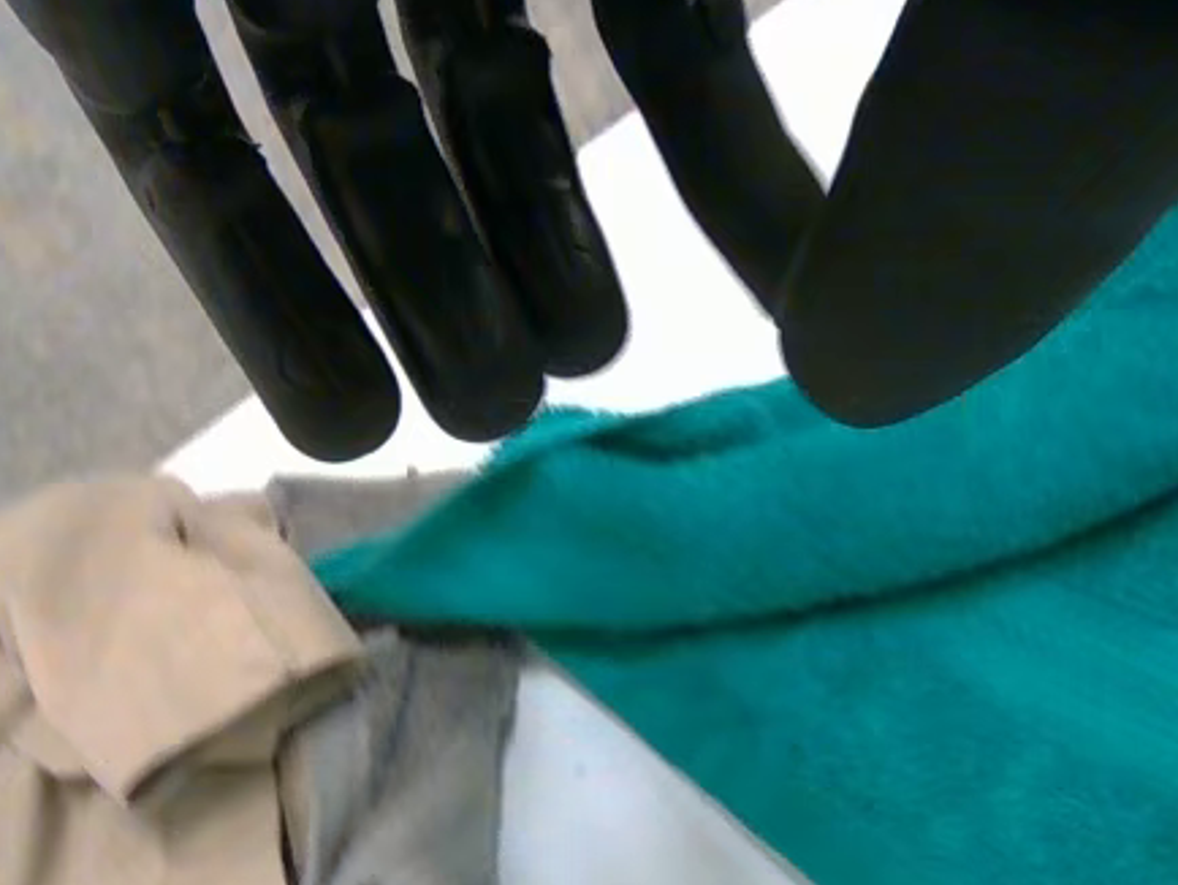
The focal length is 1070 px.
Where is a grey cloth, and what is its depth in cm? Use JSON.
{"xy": [392, 780], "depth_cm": 30.5}
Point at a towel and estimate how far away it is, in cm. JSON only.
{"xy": [1087, 663], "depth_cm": 27.0}
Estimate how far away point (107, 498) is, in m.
0.378
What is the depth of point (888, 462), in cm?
30.4
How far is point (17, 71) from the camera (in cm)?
55.1
